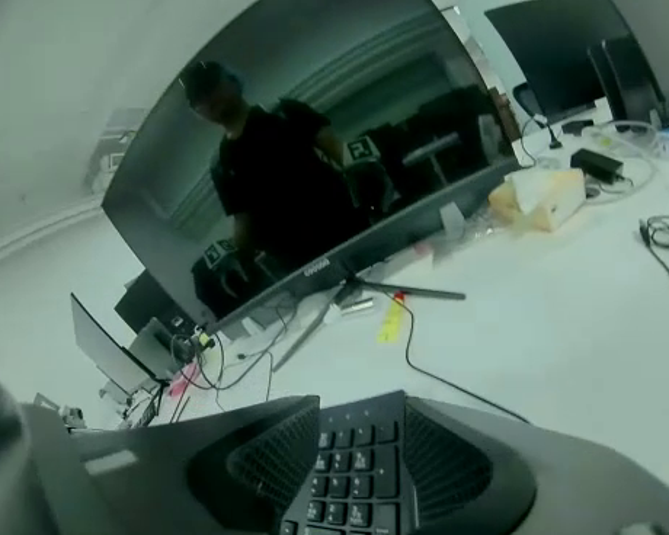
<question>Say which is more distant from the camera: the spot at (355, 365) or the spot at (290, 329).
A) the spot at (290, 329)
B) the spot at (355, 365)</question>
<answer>A</answer>
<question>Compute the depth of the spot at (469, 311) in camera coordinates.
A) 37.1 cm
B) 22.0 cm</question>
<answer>B</answer>
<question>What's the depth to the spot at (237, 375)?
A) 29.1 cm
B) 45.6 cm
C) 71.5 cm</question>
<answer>B</answer>
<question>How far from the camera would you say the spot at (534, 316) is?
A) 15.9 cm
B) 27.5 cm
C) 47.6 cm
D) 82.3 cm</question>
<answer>A</answer>
